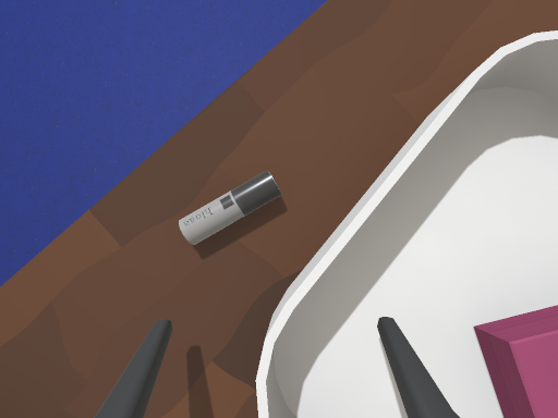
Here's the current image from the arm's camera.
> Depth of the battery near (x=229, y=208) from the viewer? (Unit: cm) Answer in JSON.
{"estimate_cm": 14.0}
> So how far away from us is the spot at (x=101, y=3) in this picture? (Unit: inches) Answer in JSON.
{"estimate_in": 46.9}
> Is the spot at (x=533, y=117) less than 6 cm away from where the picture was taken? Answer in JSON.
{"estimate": false}
